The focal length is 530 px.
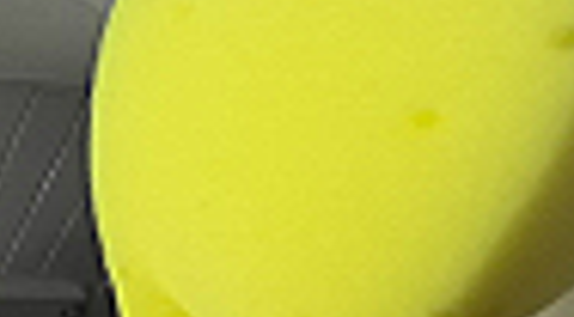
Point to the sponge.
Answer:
(381, 112)

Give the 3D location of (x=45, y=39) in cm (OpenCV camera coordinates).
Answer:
(-22.6, -11.2, 46.9)

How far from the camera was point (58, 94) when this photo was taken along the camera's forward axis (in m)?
0.72

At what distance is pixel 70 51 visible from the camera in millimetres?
490

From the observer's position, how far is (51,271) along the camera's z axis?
966mm

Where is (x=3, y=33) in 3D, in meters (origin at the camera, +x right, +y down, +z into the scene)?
(-0.254, -0.113, 0.442)

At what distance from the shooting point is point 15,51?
0.46 meters

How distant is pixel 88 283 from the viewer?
1.05 metres

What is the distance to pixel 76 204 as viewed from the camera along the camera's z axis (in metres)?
0.89

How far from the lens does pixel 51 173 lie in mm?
813

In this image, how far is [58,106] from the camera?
73.9cm
